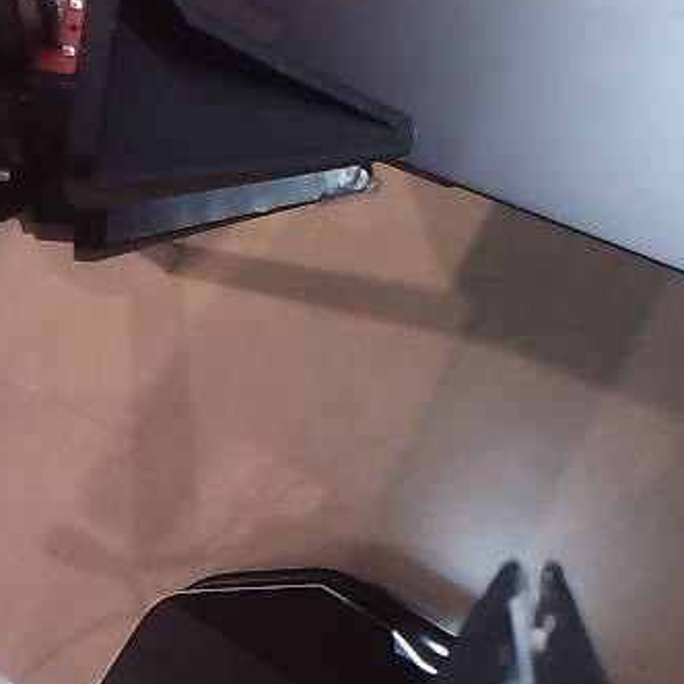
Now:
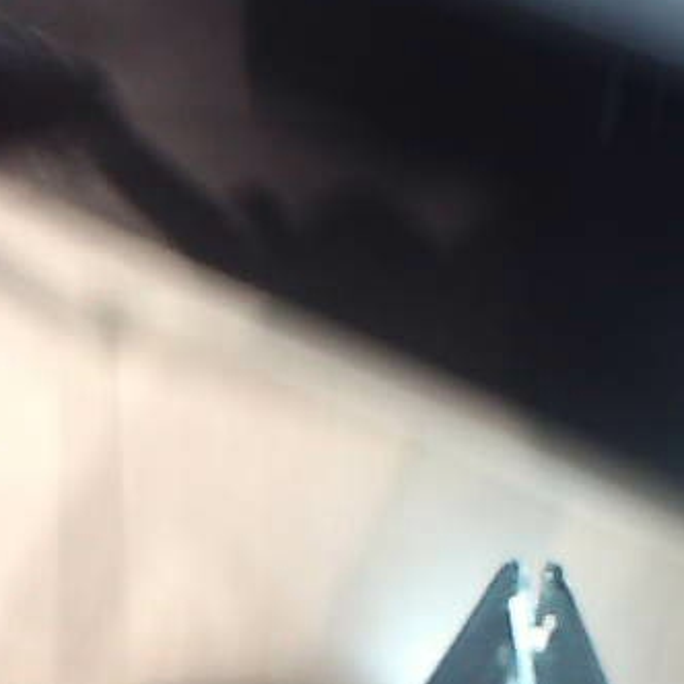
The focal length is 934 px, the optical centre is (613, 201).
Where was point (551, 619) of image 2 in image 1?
on the gripper
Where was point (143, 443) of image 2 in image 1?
hidden
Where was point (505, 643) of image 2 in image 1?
on the gripper
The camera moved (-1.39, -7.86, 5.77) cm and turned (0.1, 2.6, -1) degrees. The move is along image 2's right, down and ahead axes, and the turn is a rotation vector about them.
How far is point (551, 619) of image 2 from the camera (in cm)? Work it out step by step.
Match in image 1: it moves with the camera, so can't triangulate
Estimated depth ≈ 8.3 cm
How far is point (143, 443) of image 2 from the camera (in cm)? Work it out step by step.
Match in image 1: hidden, so can't triangulate
Estimated depth ≈ 25.2 cm
